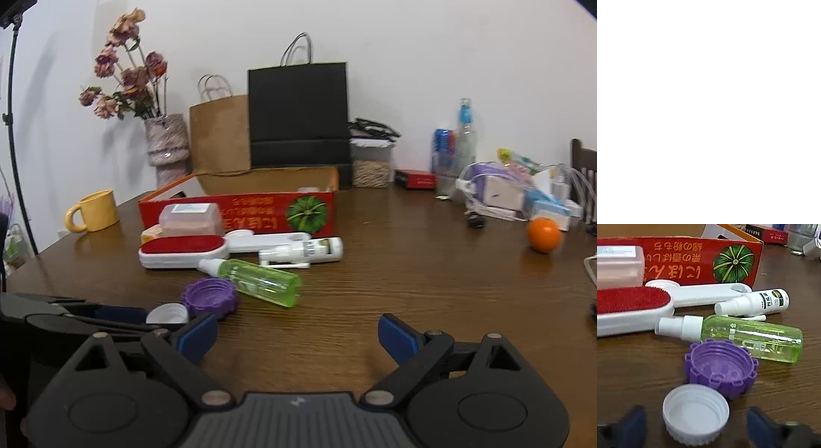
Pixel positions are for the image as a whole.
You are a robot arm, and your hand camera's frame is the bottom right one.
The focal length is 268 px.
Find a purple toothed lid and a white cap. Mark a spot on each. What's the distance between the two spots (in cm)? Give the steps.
Purple toothed lid: pixel (721, 371), depth ≈ 19.4 cm
White cap: pixel (696, 420), depth ≈ 15.2 cm
Difference across the image ≈ 3.0 cm
Depth difference = 19.4 − 15.2 = 4.2 cm
Straight-line distance = √(difference across the image² + depth difference²) = √(3.0² + 4.2²) = 5.2 cm
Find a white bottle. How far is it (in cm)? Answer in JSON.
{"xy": [753, 303], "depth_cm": 28.5}
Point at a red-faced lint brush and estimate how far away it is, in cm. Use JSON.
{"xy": [606, 312], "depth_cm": 22.3}
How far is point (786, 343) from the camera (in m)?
0.221
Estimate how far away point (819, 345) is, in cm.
27.2
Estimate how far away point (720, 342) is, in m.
0.213
